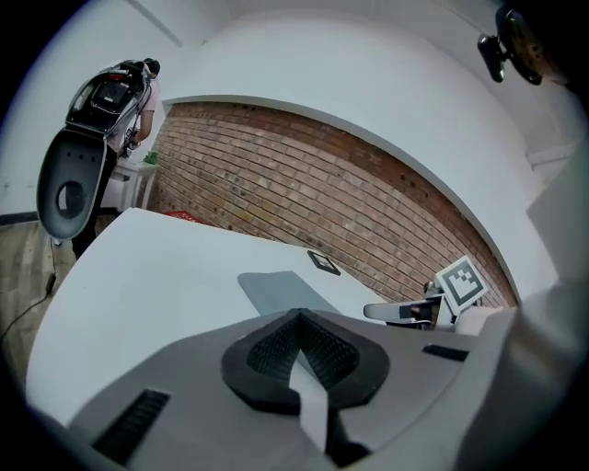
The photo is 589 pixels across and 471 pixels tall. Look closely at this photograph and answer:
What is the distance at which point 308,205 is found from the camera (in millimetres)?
765

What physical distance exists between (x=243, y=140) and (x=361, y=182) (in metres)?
0.796

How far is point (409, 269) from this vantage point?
70.4 cm

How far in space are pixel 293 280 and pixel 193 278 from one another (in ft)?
0.723

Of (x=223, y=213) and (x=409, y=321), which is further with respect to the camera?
(x=223, y=213)

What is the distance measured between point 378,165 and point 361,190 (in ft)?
0.632

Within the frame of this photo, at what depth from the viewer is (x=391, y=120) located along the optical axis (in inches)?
19.99

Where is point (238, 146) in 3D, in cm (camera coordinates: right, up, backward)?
(-38.6, 60.5, -79.4)

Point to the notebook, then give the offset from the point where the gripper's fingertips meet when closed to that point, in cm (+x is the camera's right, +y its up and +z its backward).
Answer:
[274, 290], offset (-5.2, -5.3, -15.6)

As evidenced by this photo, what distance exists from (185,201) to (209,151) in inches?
17.06

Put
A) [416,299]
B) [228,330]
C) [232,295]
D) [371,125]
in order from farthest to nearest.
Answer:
[416,299]
[371,125]
[232,295]
[228,330]

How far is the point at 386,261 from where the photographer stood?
0.726 metres

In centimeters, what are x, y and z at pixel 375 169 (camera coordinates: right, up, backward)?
(44.3, 38.2, -68.1)

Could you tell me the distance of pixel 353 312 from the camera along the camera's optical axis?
0.321 metres

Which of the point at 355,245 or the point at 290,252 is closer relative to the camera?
the point at 290,252

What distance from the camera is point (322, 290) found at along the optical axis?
0.364 m

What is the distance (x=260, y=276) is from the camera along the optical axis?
0.944ft

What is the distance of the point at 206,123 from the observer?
816 millimetres
